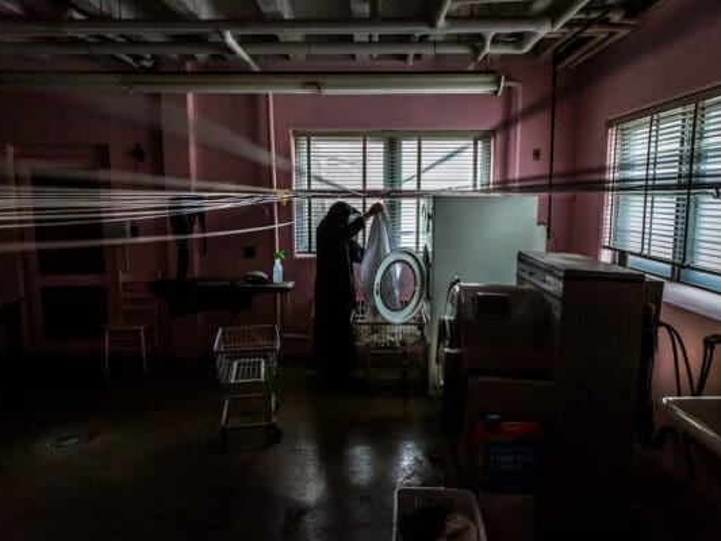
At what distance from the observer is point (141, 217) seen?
15.6 ft

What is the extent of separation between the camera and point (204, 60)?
14.1 feet

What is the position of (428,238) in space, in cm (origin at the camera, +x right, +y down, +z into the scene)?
(61, -28, 429)

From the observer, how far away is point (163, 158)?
15.5 feet

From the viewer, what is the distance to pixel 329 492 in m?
2.73

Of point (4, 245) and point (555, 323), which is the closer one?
point (555, 323)

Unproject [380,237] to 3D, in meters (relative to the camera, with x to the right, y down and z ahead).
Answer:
(0.18, -0.29, 4.22)

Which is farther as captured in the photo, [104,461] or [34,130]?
[34,130]

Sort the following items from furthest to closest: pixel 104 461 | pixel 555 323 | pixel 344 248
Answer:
pixel 344 248
pixel 104 461
pixel 555 323

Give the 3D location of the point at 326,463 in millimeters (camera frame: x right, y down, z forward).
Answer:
(-214, 1223, 3031)

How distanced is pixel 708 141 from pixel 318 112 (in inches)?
126

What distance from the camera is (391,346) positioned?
4.35 m

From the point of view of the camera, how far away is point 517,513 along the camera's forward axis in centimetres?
211

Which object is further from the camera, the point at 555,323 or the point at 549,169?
the point at 549,169

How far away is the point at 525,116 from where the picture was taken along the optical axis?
4.61 m

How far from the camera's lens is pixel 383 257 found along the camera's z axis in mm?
4205

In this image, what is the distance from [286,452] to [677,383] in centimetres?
238

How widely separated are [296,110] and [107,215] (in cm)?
217

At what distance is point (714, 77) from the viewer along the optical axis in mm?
2654

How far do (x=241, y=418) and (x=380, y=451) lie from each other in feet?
3.76

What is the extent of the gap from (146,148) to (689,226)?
4.63 metres

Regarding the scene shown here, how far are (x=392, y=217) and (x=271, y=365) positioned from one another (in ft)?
6.99

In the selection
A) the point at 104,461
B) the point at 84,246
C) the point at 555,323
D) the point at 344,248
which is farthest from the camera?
the point at 84,246
